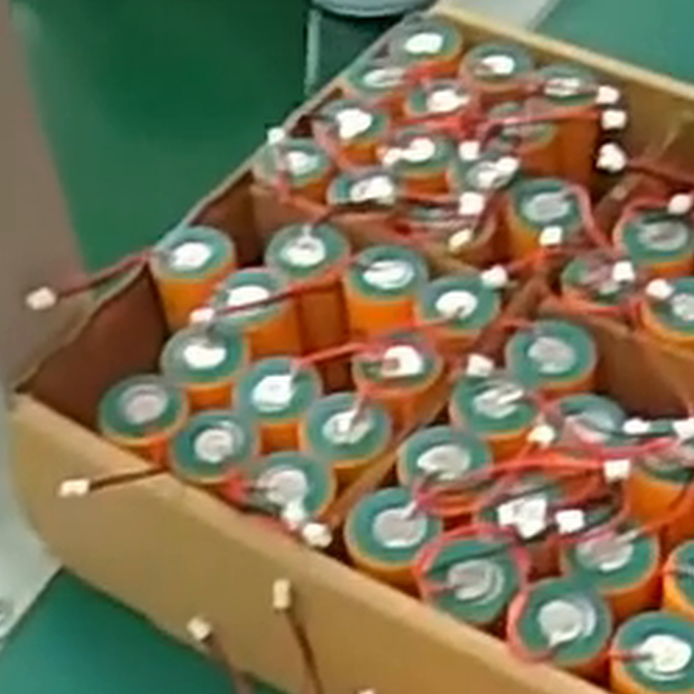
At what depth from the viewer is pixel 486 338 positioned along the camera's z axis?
16.02 inches

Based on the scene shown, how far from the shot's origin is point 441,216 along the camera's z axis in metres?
0.439

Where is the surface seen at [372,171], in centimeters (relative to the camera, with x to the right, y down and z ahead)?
(0.7, -4.8, 44.9)

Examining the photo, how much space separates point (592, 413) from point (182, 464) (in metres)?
0.097

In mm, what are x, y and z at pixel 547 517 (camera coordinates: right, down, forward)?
(44, 37, 360)

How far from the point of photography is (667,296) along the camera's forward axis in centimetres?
41.0

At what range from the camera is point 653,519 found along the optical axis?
1.207 feet

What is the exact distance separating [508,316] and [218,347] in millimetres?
73

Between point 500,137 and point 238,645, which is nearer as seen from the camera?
point 238,645

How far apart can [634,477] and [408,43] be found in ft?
0.594

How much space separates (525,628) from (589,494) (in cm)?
3.6

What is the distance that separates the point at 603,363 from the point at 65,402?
0.455ft

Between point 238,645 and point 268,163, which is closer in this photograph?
point 238,645

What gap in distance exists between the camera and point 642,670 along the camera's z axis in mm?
338

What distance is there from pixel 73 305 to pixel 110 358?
0.020m

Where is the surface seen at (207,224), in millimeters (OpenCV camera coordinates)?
(-38, -34, 453)

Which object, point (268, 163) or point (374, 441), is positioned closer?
point (374, 441)

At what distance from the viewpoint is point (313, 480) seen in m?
0.378

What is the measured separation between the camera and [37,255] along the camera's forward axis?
0.404 m

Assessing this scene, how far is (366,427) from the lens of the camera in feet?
1.278

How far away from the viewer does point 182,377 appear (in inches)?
15.96
